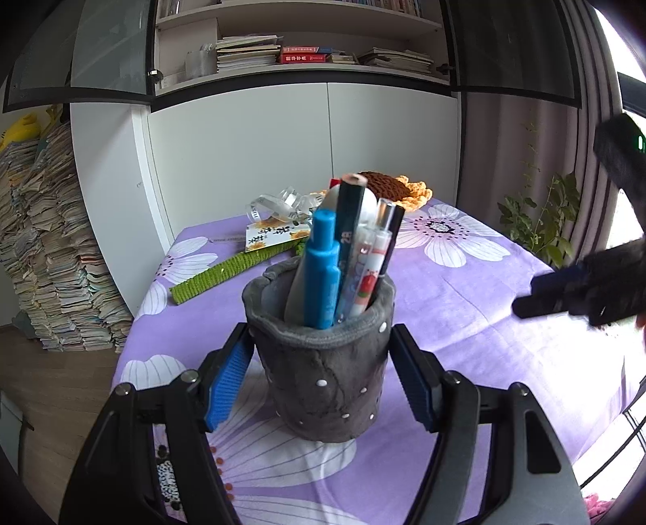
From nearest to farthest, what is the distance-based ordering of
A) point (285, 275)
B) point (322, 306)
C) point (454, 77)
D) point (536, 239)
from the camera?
point (322, 306), point (285, 275), point (536, 239), point (454, 77)

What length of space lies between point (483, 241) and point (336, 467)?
0.383 meters

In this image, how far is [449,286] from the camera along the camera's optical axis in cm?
26.0

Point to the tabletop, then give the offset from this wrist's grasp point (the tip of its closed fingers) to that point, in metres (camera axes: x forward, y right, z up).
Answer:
(464, 290), offset (0.119, 0.160, 0.004)

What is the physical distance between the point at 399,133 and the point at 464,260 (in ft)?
1.893

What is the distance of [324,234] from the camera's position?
0.067 meters

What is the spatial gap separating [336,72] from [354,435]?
0.804 metres

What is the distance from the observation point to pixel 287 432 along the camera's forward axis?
137mm

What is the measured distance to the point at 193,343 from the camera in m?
0.205

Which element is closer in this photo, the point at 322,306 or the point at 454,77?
the point at 322,306

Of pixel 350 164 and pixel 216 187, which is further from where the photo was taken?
pixel 350 164

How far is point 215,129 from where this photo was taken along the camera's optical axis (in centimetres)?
54.4

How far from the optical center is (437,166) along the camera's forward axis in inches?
31.56

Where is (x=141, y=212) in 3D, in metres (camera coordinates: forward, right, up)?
(0.527, -0.496, 0.141)

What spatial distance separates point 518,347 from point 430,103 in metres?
0.823

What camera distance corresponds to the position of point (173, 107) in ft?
1.546

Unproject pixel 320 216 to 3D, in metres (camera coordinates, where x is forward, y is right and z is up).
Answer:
(0.066, -0.001, 0.013)

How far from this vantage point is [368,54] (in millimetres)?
668
